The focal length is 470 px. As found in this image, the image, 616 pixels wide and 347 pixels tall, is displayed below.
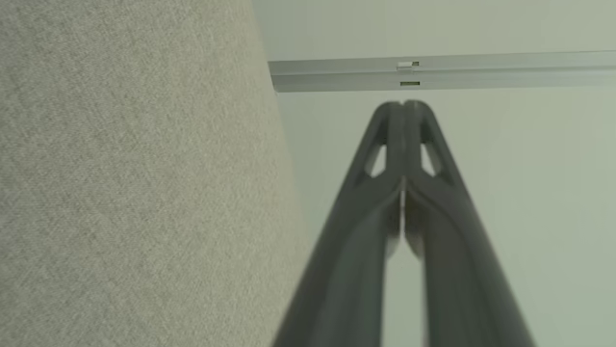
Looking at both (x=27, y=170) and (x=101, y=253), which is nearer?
(x=27, y=170)

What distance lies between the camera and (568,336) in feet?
3.569

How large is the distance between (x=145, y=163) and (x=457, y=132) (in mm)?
658

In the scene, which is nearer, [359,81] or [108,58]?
[108,58]

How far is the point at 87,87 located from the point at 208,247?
0.451 feet

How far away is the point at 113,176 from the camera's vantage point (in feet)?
0.736

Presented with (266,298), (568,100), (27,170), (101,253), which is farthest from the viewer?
(568,100)

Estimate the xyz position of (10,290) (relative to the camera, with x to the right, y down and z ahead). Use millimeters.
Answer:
(-100, 39, 183)

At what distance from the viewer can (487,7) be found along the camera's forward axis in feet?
2.125

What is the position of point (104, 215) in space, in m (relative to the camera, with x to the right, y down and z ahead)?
(-0.086, 0.017, 0.221)

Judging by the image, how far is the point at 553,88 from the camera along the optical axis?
0.702 metres

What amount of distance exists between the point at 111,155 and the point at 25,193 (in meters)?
0.043

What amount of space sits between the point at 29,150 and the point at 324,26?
0.615m

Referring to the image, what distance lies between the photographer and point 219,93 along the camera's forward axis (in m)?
0.321

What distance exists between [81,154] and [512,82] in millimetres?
671

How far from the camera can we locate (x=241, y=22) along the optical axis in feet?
1.174

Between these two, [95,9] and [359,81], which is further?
[359,81]

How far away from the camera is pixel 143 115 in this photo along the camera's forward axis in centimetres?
24.1

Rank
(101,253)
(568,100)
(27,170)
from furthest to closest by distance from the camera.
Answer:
(568,100), (101,253), (27,170)

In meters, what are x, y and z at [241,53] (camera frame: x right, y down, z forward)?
(-0.050, -0.090, 0.357)

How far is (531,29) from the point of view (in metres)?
0.650

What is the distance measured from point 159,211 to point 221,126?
85 millimetres

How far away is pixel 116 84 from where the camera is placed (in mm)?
220
